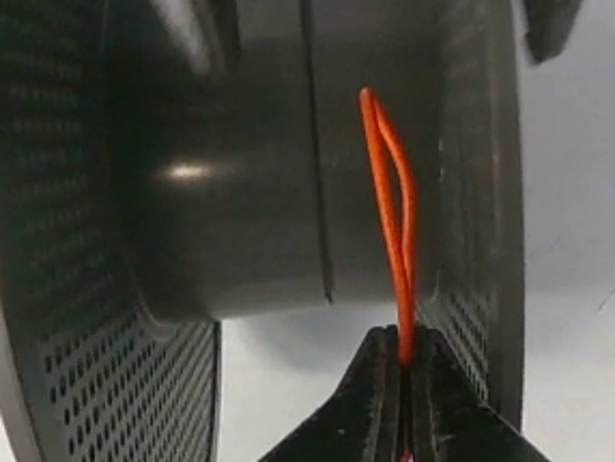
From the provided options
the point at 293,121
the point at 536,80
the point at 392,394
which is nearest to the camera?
the point at 392,394

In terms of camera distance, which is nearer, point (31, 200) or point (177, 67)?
point (31, 200)

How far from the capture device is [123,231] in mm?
168

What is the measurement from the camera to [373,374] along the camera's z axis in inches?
4.54

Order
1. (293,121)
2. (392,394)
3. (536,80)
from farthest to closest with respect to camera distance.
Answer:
1. (536,80)
2. (293,121)
3. (392,394)

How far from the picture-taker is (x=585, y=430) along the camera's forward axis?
0.298m

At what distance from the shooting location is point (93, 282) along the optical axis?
5.89 inches

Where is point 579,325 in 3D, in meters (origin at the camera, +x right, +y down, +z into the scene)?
(0.099, 0.034, 0.297)

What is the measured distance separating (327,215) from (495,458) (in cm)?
8.9

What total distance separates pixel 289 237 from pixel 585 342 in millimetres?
168

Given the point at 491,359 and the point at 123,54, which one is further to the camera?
the point at 123,54

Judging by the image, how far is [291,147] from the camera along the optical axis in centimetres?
16.6

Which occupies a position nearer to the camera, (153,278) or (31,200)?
(31,200)

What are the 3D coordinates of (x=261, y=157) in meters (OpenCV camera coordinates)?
(-0.009, -0.014, 0.167)

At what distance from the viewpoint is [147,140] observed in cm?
16.6

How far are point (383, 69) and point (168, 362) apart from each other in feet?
0.263

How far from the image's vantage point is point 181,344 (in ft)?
0.666

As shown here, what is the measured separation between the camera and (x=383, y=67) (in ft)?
0.536

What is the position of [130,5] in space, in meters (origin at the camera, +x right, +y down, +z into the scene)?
(-0.034, -0.044, 0.170)

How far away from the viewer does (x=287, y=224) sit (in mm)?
170

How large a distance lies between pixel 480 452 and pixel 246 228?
0.092 metres

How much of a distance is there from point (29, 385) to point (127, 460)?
0.149ft

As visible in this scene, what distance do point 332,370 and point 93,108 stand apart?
0.548 feet
